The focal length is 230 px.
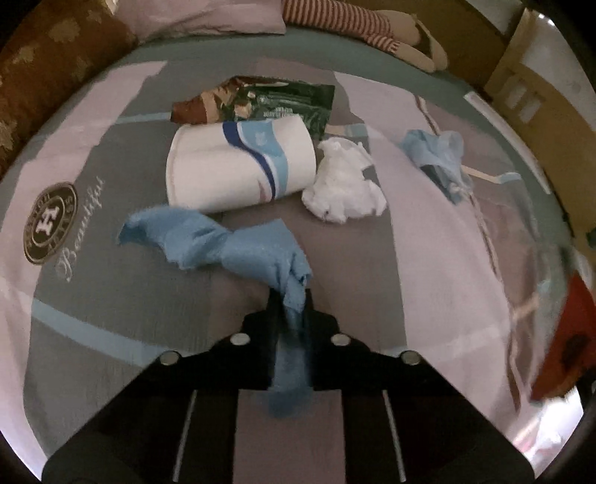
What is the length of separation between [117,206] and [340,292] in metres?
0.167

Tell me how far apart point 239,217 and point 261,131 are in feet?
0.185

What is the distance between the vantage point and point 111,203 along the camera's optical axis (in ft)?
0.437

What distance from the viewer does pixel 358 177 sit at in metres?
0.148

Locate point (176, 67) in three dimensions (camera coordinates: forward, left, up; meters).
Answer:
(0.241, 0.169, 0.261)

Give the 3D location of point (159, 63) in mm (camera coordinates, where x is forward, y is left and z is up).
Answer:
(249, 216, 295)

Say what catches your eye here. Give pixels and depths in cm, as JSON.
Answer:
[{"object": "striped bedspread", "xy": [428, 260], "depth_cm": 15.6}, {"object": "crumpled blue paper towel", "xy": [238, 249], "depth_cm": 10.8}]

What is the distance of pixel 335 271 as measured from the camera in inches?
5.50

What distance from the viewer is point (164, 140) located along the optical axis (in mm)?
167

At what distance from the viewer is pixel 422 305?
0.138 m

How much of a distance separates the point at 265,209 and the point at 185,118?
0.087 meters

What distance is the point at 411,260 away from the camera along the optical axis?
0.153 metres

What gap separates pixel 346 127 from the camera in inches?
8.30

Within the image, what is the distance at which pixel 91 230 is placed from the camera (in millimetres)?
121

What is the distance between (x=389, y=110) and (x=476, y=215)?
180 mm

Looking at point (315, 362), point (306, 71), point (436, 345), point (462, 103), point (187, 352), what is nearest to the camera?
point (315, 362)

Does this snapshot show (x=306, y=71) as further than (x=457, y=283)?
Yes

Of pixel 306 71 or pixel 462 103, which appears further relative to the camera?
pixel 462 103
